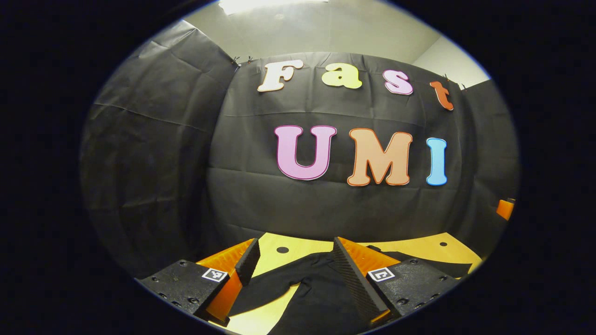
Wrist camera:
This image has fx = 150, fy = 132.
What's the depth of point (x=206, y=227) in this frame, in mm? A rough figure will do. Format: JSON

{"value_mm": 690}

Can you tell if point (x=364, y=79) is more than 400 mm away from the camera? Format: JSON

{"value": true}

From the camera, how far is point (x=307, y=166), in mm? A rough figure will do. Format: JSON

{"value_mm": 676}

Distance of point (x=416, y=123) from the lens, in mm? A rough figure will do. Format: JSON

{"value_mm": 537}

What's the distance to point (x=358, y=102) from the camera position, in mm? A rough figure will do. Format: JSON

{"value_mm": 630}

